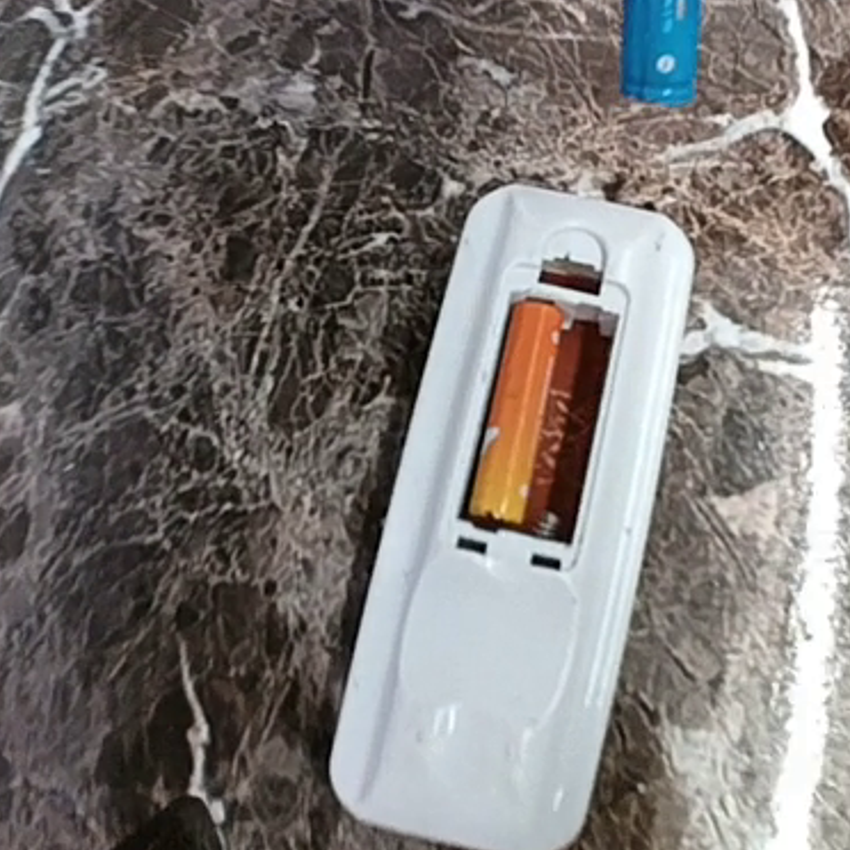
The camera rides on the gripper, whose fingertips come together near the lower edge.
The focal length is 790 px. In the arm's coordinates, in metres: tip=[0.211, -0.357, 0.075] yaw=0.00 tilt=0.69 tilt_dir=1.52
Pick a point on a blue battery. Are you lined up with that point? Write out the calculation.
Blue battery: pixel (659, 17)
Spot straight below the gripper: (540, 793)
Gap right in the picture ≈ 0.014 m
Gap up in the picture ≈ 0.102 m
Picture right, in the arm's axes = (cos(yaw), sin(yaw)) = (cos(0.00), sin(0.00)) = (1.000, 0.000)
Picture up, in the arm's axes = (-sin(yaw), cos(yaw)) = (0.000, 1.000)
Move = gap right × picture right + gap up × picture up = 0.014 × (1.000, 0.000) + 0.102 × (0.000, 1.000) = (0.014, 0.102) m
Goal = tip + move = (0.211, -0.357) + (0.014, 0.102) = (0.225, -0.255) m
Length of the move = √(0.014² + 0.102²) = 0.103 m
Lined up (within 0.02 m)? 0.103 ≥ 0.02, so no
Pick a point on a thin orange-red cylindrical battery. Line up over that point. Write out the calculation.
Thin orange-red cylindrical battery: pixel (522, 382)
Spot straight below the gripper: (540, 793)
Gap right in the picture ≈ -0.002 m
Gap up in the picture ≈ 0.076 m
Picture right, in the arm's axes = (cos(yaw), sin(yaw)) = (cos(0.00), sin(0.00)) = (1.000, 0.000)
Picture up, in the arm's axes = (-sin(yaw), cos(yaw)) = (0.000, 1.000)
Move = gap right × picture right + gap up × picture up = -0.002 × (1.000, 0.000) + 0.076 × (0.000, 1.000) = (-0.002, 0.076) m
Goal = tip + move = (0.211, -0.357) + (-0.002, 0.076) = (0.209, -0.281) m
Length of the move = √((-0.002)² + 0.076²) = 0.076 m
Lined up to begin with (within 0.02 m)? 0.076 ≥ 0.02, so no
